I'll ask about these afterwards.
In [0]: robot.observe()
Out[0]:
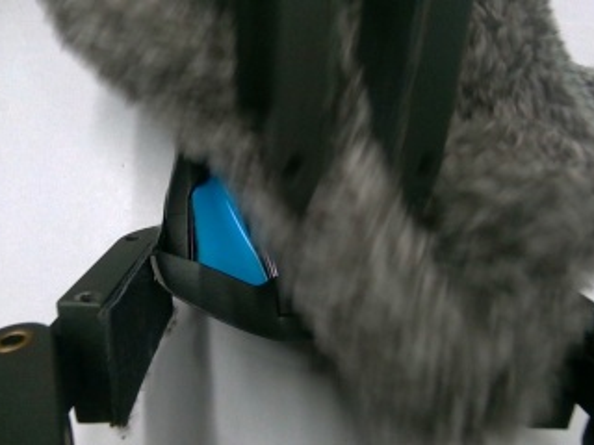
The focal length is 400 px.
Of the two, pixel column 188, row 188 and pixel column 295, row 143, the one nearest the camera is pixel column 295, row 143.
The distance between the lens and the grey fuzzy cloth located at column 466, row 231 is 0.062 metres.
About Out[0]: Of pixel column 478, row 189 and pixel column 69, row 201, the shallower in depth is pixel column 478, row 189.
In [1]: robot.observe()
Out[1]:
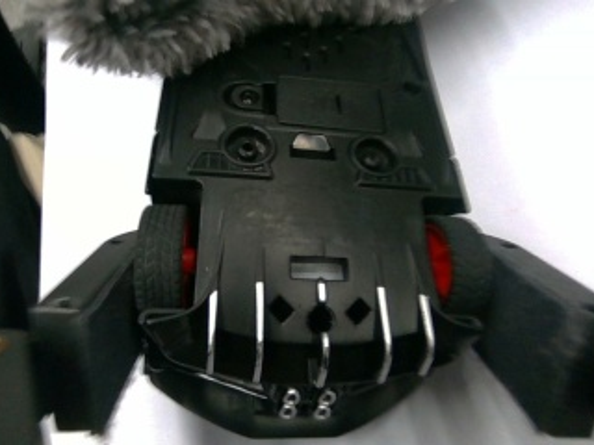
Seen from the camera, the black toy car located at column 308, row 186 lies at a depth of 0.075 metres.
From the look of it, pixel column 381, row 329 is 0.066 metres from the camera.
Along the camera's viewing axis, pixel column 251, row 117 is 0.079 metres out.
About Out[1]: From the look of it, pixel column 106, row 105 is 0.145 metres from the camera.
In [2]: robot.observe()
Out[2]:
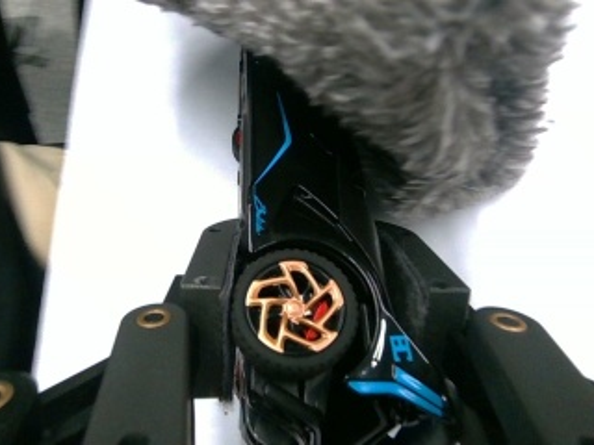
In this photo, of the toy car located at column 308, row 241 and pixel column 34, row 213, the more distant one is pixel column 34, row 213.
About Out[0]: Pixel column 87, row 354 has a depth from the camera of 0.059 metres.
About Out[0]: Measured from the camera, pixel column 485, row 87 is 0.070 metres away.
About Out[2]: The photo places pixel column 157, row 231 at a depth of 0.146 metres.
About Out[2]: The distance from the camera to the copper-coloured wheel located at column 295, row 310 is 0.074 metres.
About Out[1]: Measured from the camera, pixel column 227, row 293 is 0.063 metres away.
